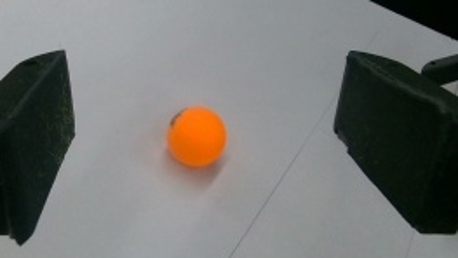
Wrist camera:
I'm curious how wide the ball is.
40 mm.

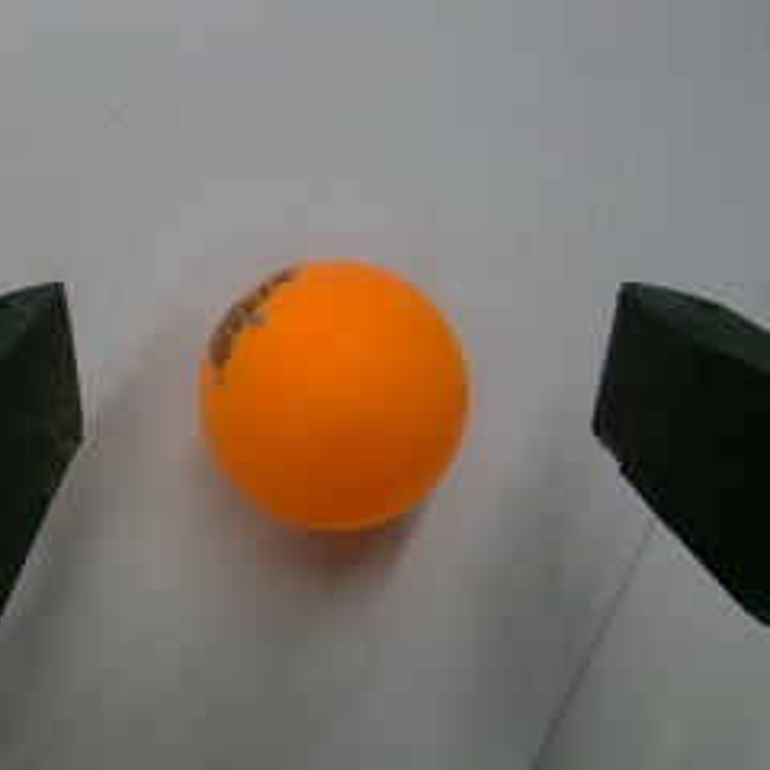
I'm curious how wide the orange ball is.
37 mm.

